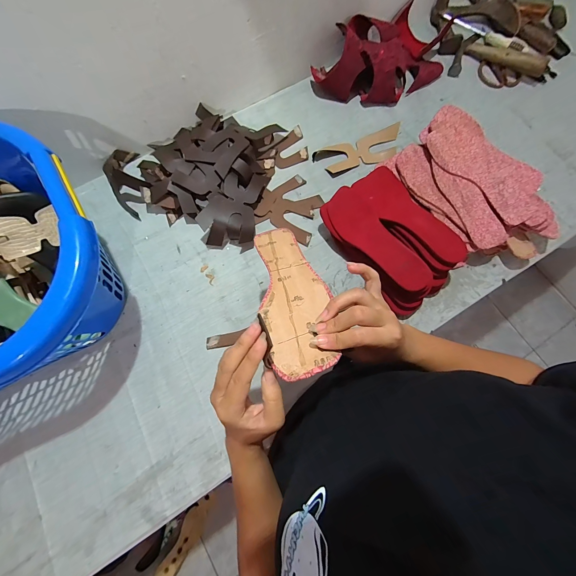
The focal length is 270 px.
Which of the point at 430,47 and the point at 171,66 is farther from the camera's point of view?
the point at 430,47

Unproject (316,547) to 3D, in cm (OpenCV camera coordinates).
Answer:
(1.9, 17.1, 17.9)

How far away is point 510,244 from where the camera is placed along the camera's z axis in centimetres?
52.2

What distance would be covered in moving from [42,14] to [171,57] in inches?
7.39

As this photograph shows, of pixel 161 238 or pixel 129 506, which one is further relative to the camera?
pixel 161 238

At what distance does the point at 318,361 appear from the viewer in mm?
245

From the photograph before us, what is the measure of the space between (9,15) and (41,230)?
11.27 inches

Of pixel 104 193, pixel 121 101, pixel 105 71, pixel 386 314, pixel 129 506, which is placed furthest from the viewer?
pixel 104 193

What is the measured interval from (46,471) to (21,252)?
364 mm

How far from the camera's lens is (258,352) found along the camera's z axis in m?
0.221

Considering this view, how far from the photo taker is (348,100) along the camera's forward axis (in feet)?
2.241

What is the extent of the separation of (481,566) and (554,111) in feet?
2.870

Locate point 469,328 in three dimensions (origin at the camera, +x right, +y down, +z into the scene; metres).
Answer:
(0.829, 0.187, 1.243)

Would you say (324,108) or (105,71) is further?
(324,108)

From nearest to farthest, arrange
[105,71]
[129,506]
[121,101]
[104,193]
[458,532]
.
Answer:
[458,532] → [129,506] → [105,71] → [121,101] → [104,193]

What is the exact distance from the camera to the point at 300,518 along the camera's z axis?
0.646 ft

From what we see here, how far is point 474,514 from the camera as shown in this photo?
15.5 cm

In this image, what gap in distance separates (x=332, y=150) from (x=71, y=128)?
53.1cm

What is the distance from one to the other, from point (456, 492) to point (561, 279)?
5.132ft

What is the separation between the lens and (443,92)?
68.3 cm

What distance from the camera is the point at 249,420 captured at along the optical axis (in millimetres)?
246

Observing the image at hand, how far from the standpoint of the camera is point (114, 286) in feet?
1.597

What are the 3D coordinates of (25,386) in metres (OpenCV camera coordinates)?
(-0.480, 0.179, 0.496)
